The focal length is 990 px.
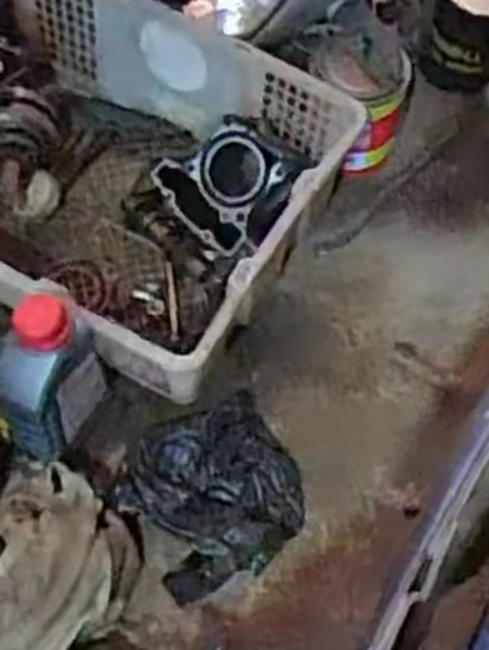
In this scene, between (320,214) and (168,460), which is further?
(320,214)

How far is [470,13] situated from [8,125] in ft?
1.780

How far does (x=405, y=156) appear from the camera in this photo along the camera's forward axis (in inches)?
46.88

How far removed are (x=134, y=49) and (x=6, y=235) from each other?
25.7 centimetres

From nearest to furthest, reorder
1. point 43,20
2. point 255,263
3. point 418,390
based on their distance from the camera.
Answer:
point 255,263 < point 418,390 < point 43,20

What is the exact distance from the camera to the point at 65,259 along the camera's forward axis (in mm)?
1152

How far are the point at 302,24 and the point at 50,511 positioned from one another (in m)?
0.593

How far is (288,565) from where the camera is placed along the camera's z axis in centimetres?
96.2

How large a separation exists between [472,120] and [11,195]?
547 millimetres

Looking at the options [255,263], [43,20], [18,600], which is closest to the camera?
[18,600]

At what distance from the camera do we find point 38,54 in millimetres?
1178

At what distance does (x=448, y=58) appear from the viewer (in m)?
1.201

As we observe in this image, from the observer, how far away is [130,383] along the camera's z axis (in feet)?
3.547

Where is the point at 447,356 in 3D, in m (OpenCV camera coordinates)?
(0.218, 0.035, 1.066)

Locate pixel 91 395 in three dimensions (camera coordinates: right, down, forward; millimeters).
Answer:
(-152, 71, 987)

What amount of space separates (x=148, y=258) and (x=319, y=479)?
0.314 m

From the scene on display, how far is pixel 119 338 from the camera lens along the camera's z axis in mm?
912

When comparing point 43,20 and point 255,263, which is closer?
point 255,263

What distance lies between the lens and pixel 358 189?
1.184 m

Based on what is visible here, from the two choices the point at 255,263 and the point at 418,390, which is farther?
the point at 418,390

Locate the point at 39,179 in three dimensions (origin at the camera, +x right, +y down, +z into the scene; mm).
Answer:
(-237, -167, 1157)

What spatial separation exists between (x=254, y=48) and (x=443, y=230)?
0.299 m

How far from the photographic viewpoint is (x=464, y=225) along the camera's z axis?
115.8 centimetres
